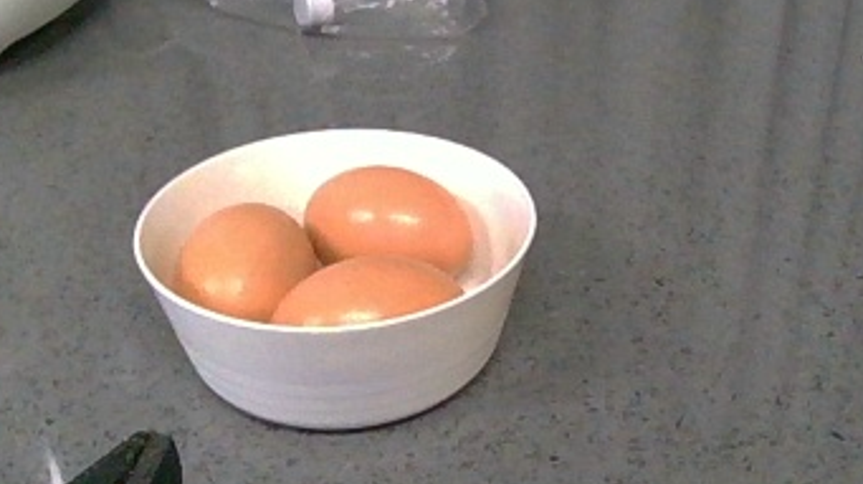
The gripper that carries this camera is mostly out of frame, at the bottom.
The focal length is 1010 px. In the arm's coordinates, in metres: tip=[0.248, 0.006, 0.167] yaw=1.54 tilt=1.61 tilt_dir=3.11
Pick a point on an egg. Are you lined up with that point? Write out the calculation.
Egg: pixel (393, 219)
Where the gripper would land if it went straight down: below the picture
Gap right in the picture: about -0.042 m
Gap up in the picture: about 0.213 m
Picture right, in the arm's axes = (cos(yaw), sin(yaw)) = (cos(1.54), sin(1.54)) = (0.031, 1.000)
Picture up, in the arm's axes = (-sin(yaw), cos(yaw)) = (-1.000, 0.031)
Move = gap right * picture right + gap up * picture up = -0.042 * (0.031, 1.000) + 0.213 * (-1.000, 0.031) = (-0.214, -0.035) m
Target = tip + move = (0.248, 0.006) + (-0.214, -0.035) = (0.034, -0.029) m
Distance to move = sqrt((-0.214)^2 + (-0.035)^2) = 0.217 m
Lined up (within 0.02 m)? 0.217 >= 0.02, so no
